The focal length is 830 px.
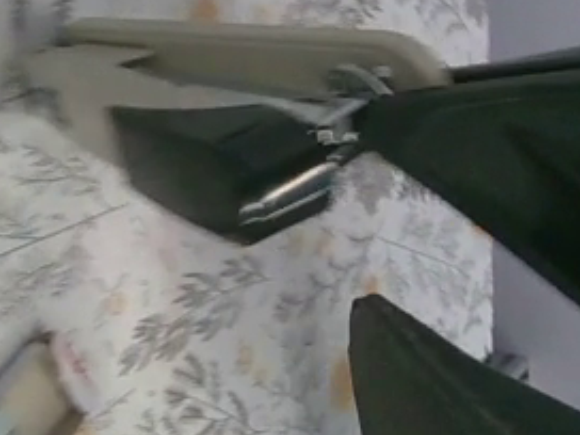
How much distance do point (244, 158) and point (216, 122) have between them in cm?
1.7

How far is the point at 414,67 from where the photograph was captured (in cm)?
21.2

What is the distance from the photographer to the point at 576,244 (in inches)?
8.54

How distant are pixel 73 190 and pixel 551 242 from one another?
0.582 feet

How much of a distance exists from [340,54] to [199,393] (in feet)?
0.712

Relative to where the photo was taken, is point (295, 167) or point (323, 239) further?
point (323, 239)

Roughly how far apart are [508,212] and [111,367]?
0.617ft

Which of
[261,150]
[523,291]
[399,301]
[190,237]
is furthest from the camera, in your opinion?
[523,291]

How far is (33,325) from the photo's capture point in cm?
30.1

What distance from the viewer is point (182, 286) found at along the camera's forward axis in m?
0.372

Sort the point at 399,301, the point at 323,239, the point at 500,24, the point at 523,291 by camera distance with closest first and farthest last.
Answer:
the point at 323,239 < the point at 399,301 < the point at 500,24 < the point at 523,291

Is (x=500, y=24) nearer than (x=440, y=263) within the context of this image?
No

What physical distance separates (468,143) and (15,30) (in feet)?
0.542

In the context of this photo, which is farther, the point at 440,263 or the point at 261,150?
the point at 440,263

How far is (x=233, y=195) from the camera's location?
0.185m

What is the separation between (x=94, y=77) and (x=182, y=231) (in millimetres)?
131

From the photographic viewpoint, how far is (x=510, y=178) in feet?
0.702

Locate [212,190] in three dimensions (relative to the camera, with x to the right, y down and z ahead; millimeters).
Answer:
(-18, -6, 190)

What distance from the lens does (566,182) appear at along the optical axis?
21.3 centimetres

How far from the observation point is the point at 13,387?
29.4cm

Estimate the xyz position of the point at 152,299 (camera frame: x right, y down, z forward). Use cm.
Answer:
(-6.0, 3.5, 35.6)

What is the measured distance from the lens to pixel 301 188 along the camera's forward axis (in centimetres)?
19.3

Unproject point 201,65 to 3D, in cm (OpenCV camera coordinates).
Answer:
(-2.7, -4.7, 25.2)
